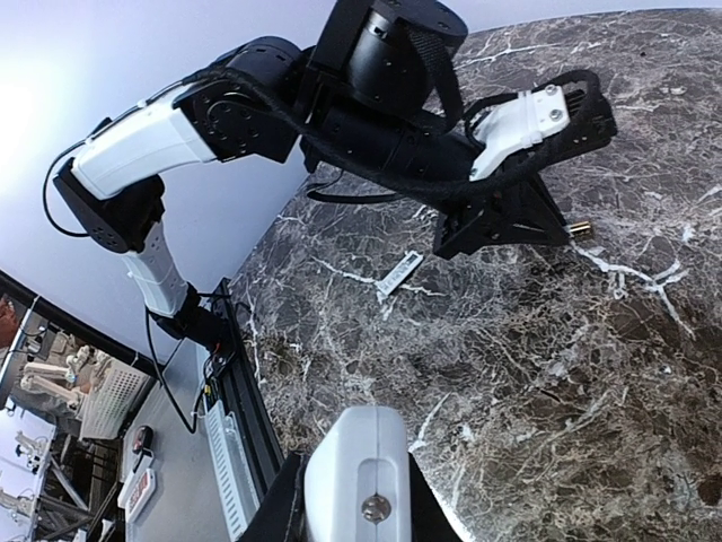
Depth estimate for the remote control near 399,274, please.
40.6 cm.
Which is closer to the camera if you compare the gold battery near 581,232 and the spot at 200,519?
Looks like the gold battery near 581,232.
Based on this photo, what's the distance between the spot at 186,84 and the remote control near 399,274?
Around 27.6 cm, point to point.
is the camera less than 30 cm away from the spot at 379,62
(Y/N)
Y
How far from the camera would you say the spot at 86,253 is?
The camera is 70.6 cm from the spot at 86,253.
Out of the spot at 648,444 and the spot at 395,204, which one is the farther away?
The spot at 395,204 is farther.
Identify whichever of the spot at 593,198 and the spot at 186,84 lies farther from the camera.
My answer is the spot at 593,198.
